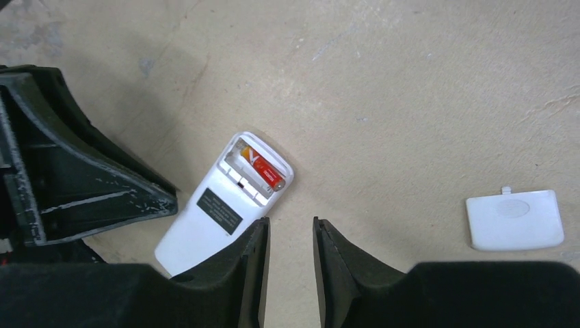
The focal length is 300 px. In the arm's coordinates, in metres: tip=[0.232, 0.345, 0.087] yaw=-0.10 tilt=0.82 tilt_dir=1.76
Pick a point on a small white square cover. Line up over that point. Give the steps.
Small white square cover: at (514, 219)
Where the gripper would land: (321, 200)
Gap right in the image: about 0.121 m
Gap up in the image: about -0.006 m
Image right, in the arm's axes = (cos(yaw), sin(yaw)) = (cos(-0.10), sin(-0.10)) = (0.995, -0.100)
Image up, in the arm's axes = (-sin(yaw), cos(yaw)) = (0.100, 0.995)
Move = gap right * image right + gap up * image up = 0.121 * (0.995, -0.100) + (-0.006) * (0.100, 0.995) = (0.120, -0.018) m
New position = tip + move = (0.232, 0.345) + (0.120, -0.018) = (0.352, 0.327) m
Length of the move = sqrt(0.120^2 + (-0.018)^2) = 0.121 m
Already lined up (within 0.02 m)? 0.121 >= 0.02, so no
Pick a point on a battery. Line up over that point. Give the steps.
Battery: at (258, 162)
Where the gripper would land: (321, 200)
Gap right in the image: about -0.042 m
Gap up in the image: about 0.028 m
Image right, in the arm's axes = (cos(yaw), sin(yaw)) = (cos(-0.10), sin(-0.10)) = (0.995, -0.100)
Image up, in the arm's axes = (-sin(yaw), cos(yaw)) = (0.100, 0.995)
Move = gap right * image right + gap up * image up = -0.042 * (0.995, -0.100) + 0.028 * (0.100, 0.995) = (-0.039, 0.032) m
New position = tip + move = (0.232, 0.345) + (-0.039, 0.032) = (0.193, 0.377) m
Length of the move = sqrt((-0.039)^2 + 0.032^2) = 0.050 m
Already lined up (within 0.02 m)? 0.050 >= 0.02, so no
